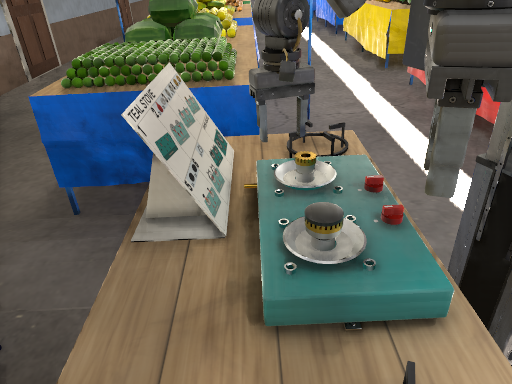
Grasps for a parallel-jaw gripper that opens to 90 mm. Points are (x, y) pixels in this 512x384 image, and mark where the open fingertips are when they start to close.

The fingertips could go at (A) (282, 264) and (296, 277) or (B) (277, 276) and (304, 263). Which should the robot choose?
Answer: A

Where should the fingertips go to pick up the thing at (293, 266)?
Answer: [[275, 262], [305, 279]]

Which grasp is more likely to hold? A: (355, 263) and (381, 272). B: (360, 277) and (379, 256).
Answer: B

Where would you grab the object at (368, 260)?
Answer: [[362, 279], [375, 253]]

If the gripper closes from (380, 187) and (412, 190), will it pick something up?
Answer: No

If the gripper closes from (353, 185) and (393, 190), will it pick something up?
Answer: Yes

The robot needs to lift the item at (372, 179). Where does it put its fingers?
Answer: [[358, 187], [389, 188]]

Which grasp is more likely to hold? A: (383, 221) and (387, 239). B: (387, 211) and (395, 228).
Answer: B

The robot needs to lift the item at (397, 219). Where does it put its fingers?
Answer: [[376, 218], [408, 220]]

